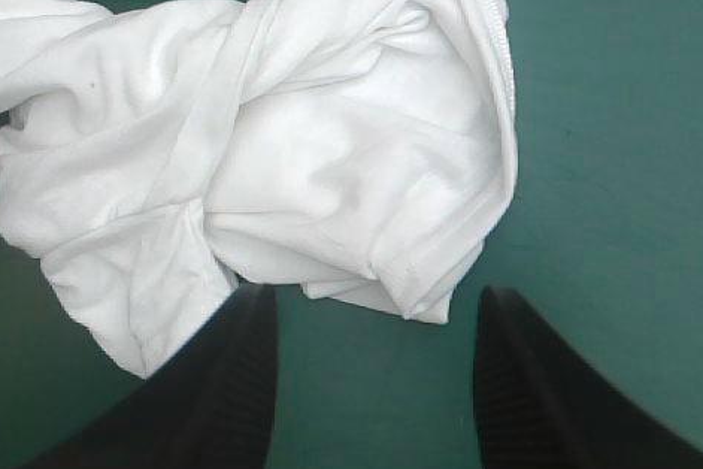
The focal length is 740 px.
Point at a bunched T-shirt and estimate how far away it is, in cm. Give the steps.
Position in the image: (281, 135)
Endpoints: (2, 127), (513, 99)
Size in the image = √((513 − 2)² + (127 − 99)²) = 512 px
Real size ≈ 24.7 cm
Depth = focal length × real size / size in the image = 740 × 24.7 / 512 = 35.7 cm
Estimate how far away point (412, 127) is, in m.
0.337
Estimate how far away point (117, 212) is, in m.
0.347
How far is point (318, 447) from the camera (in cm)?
32.3
